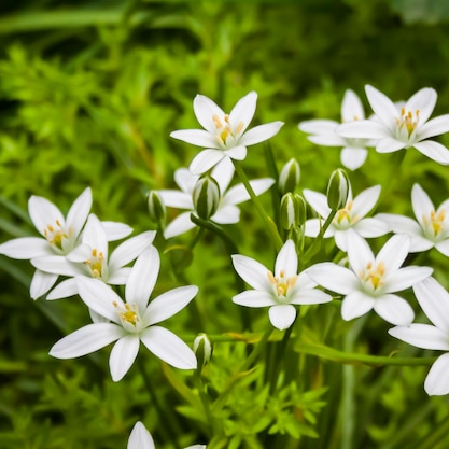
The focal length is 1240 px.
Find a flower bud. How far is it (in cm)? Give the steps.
Position in the image: (206, 197)
Edge pixels: (205, 219), (207, 174)
Apparent span = sqrt((207 - 205)^2 + (219 - 174)^2) = 45 px
Real span: about 1.2 cm
Distance from the camera = focal length * real span / apparent span = 1240 * 1.2 / 45 = 33.1 cm
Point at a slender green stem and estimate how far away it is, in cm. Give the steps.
Position in the image: (260, 208)
Edge pixels: (234, 160), (281, 247)
Apparent span = sqrt((281 - 234)^2 + (247 - 160)^2) = 99 px
Real span: about 2.7 cm
Distance from the camera = focal length * real span / apparent span = 1240 * 2.7 / 99 = 33.8 cm
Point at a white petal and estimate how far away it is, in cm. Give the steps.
Position in the image: (86, 340)
Edge pixels: (48, 353), (122, 328)
Apparent span = sqrt((122 - 48)^2 + (353 - 328)^2) = 78 px
Real span: about 2.0 cm
Distance from the camera = focal length * real span / apparent span = 1240 * 2.0 / 78 = 31.8 cm
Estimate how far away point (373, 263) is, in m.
0.326
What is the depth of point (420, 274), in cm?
32.2
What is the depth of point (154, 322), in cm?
32.2
